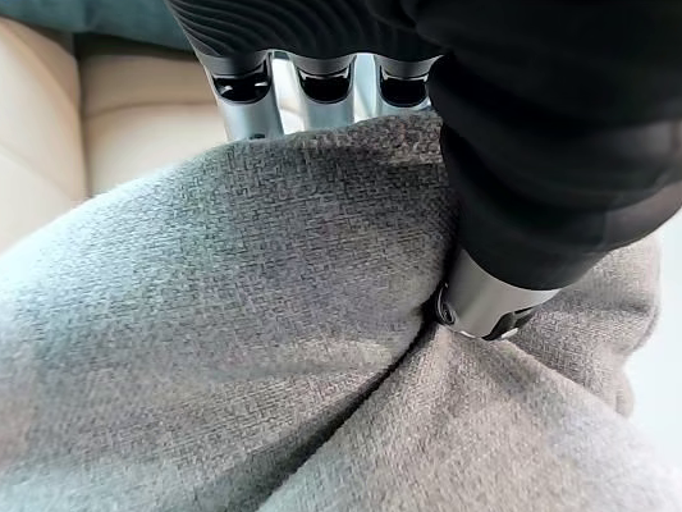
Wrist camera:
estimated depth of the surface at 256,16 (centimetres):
8
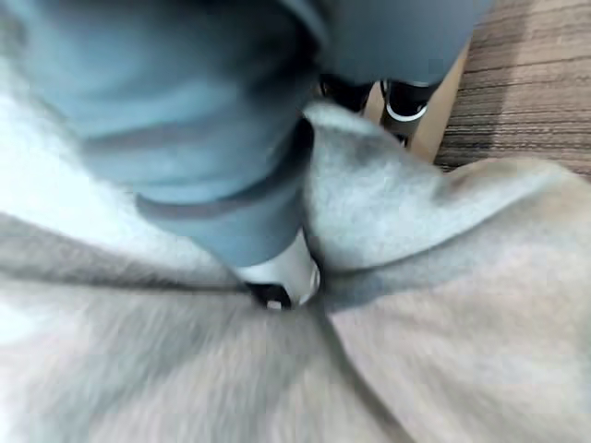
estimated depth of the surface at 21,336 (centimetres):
8
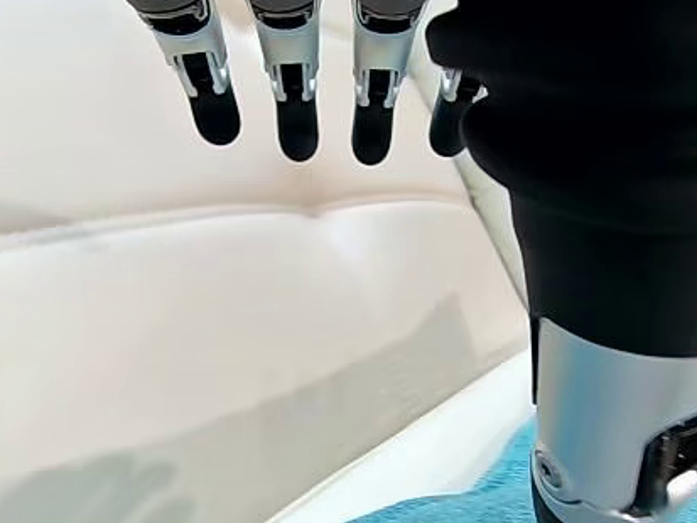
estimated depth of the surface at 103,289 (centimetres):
24
